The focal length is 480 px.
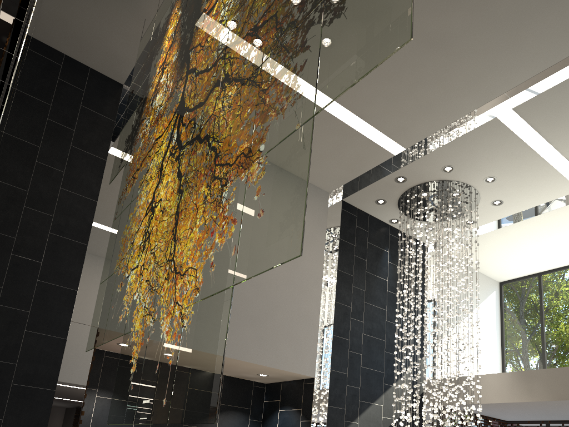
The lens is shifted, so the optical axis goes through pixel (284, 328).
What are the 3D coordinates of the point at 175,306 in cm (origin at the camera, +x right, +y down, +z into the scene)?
(-56, -11, 245)

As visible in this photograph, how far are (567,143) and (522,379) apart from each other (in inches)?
139

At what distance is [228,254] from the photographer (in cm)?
209

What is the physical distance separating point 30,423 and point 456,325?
5.55 meters

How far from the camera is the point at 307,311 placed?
733cm

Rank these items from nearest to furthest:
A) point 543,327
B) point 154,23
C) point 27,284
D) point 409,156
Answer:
point 154,23, point 27,284, point 409,156, point 543,327

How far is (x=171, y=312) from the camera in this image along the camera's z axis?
2.48 metres

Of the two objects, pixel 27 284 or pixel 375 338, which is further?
pixel 375 338

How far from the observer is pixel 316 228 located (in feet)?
25.3

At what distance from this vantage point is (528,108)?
19.1ft

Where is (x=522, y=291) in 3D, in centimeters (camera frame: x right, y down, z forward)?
(521, -81, 1048)

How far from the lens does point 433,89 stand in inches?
224

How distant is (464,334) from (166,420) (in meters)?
5.68

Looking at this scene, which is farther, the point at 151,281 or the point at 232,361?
the point at 232,361

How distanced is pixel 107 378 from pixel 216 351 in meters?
5.19

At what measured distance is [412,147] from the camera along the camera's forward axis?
671 centimetres

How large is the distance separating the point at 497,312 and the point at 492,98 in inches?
234

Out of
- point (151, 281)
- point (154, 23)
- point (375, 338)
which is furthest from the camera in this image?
point (375, 338)

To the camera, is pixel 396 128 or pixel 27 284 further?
pixel 396 128

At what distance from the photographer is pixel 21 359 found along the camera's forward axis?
4898mm

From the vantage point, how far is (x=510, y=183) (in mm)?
7311

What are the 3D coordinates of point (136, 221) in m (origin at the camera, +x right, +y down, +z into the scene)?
(-1.06, -0.77, 3.44)

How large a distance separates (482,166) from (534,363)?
15.8ft
